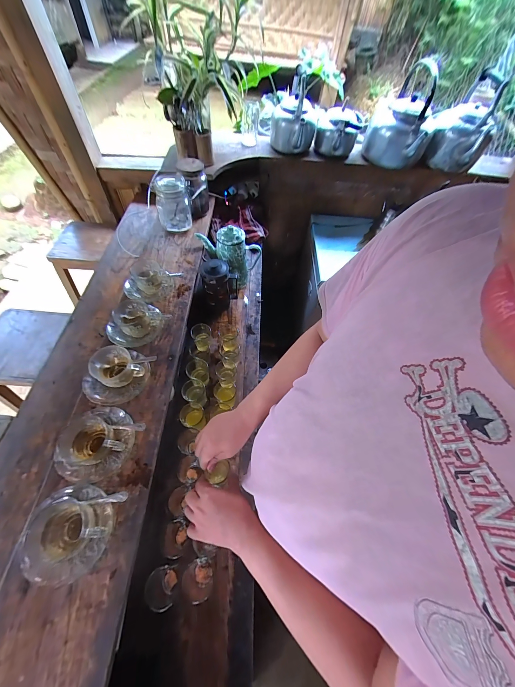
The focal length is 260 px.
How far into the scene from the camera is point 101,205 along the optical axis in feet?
4.11

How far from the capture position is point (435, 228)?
0.794 ft

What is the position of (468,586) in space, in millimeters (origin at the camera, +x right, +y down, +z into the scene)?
(126, 145, 153)

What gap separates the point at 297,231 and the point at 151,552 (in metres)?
1.42

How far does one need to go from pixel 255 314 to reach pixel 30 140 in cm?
118.3

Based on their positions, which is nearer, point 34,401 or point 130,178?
point 34,401

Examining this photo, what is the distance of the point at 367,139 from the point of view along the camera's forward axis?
1.07 m

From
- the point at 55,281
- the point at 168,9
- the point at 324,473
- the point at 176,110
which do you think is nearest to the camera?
the point at 324,473

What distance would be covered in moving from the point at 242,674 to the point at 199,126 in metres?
1.42

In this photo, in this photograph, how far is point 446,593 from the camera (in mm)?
161

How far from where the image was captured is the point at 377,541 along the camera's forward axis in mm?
204

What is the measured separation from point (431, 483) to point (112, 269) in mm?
1099

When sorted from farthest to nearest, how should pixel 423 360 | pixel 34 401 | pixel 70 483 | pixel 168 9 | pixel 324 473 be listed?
pixel 168 9
pixel 34 401
pixel 70 483
pixel 324 473
pixel 423 360

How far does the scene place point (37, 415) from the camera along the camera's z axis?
2.285 ft

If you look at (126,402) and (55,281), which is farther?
(55,281)

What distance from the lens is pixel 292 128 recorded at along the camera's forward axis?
97.3cm

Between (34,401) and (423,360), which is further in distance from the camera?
(34,401)

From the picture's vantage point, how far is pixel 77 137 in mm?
1051

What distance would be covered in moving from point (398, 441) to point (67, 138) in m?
1.49

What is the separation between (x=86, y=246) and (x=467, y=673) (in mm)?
1502

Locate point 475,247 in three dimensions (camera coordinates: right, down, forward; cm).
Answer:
(17.9, -7.9, 21.0)

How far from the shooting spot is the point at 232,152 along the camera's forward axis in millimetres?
1034

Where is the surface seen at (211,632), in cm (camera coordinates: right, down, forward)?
(-8.7, 54.8, 48.6)
